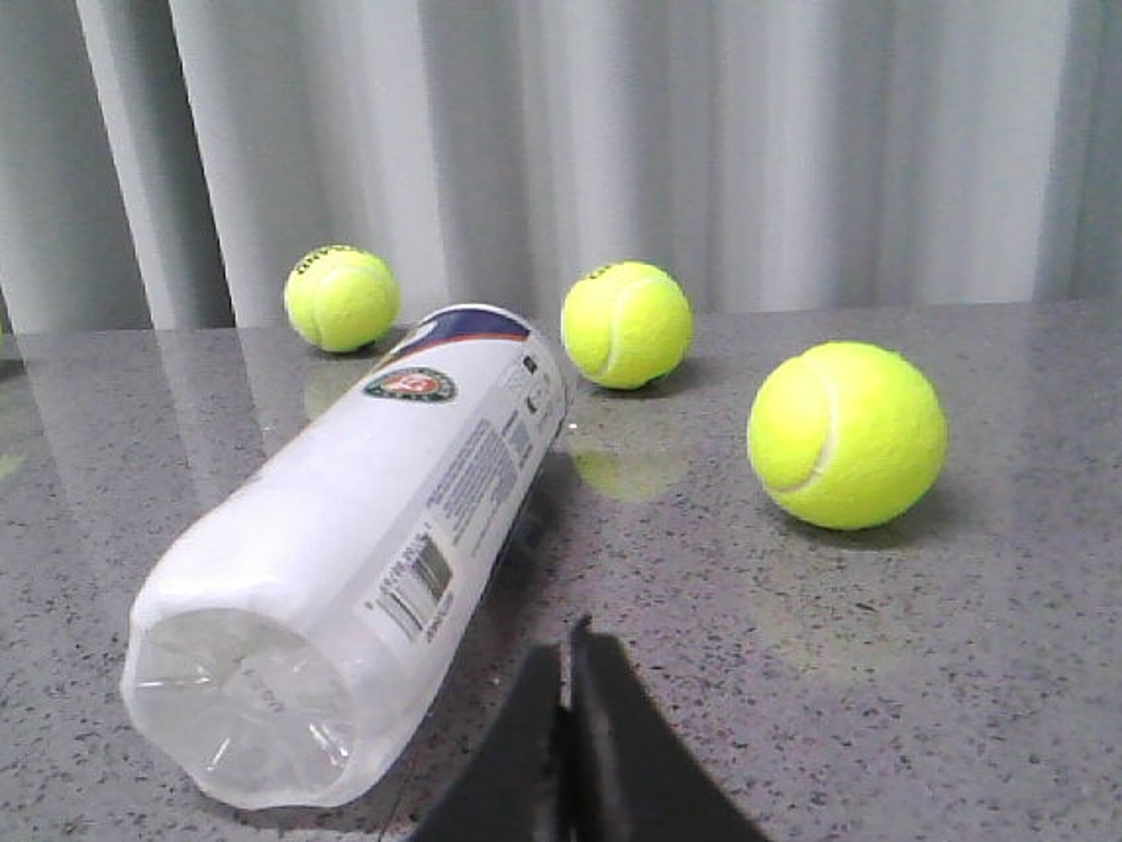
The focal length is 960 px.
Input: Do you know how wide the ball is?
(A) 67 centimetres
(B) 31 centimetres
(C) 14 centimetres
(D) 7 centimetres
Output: D
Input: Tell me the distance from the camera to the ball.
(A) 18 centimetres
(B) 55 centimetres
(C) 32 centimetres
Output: C
